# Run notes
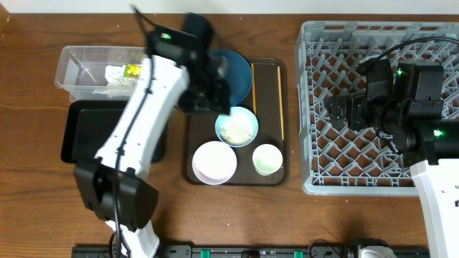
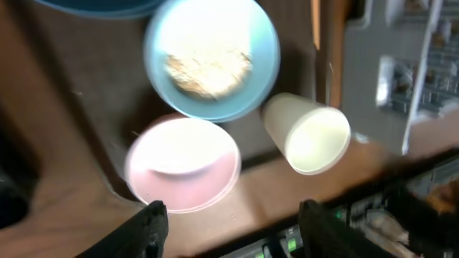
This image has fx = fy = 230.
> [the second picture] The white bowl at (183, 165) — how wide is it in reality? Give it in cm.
approximately 12.0cm
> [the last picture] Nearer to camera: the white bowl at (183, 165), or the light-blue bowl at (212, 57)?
the light-blue bowl
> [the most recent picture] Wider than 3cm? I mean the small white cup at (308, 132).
yep
